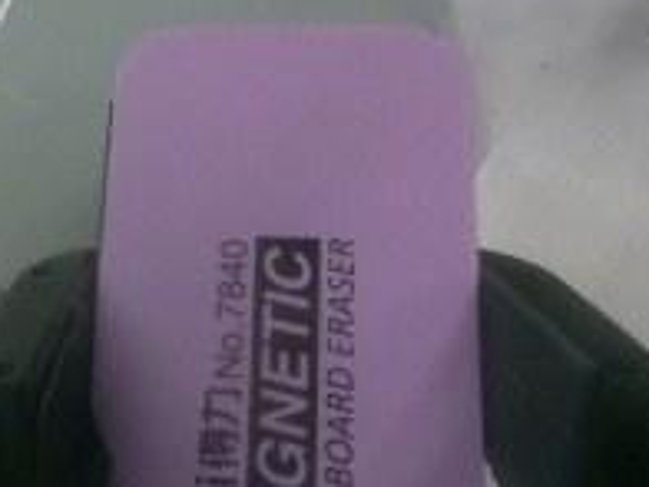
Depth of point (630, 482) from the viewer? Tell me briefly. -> Roughly 0.073 metres from the viewpoint.
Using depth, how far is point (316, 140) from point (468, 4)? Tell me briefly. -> Close to 0.370 metres.
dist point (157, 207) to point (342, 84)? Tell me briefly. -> Somewhere around 0.027 metres.
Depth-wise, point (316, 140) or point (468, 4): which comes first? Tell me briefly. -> Looks like point (316, 140).
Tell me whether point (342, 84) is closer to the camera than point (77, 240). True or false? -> True
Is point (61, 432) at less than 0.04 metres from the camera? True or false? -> False
